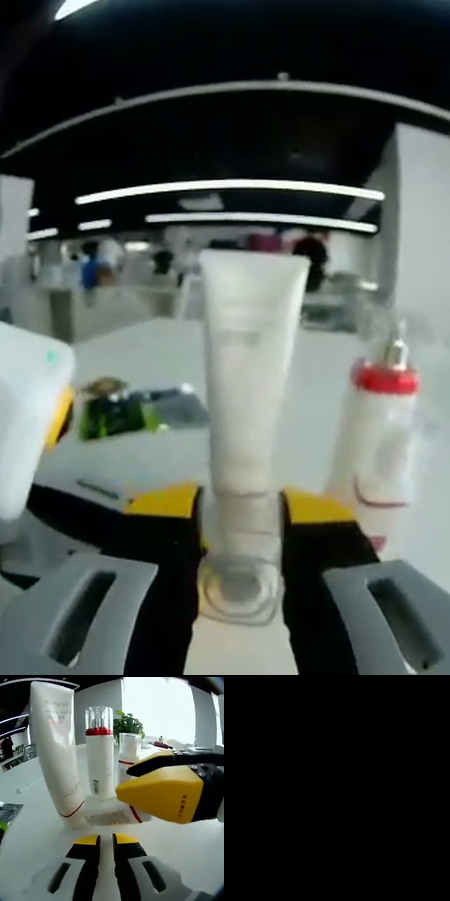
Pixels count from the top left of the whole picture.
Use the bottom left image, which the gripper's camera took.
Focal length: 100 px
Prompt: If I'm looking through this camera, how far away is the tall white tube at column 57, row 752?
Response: 2.9 inches

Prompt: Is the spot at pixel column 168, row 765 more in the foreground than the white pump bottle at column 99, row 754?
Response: yes

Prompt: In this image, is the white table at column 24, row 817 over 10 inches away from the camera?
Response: no

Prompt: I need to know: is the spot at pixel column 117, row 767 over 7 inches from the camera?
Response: yes

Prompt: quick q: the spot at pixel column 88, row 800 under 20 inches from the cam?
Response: yes

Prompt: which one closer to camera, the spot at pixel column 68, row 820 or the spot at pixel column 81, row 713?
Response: the spot at pixel column 68, row 820

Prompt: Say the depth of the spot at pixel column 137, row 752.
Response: 5.0 inches

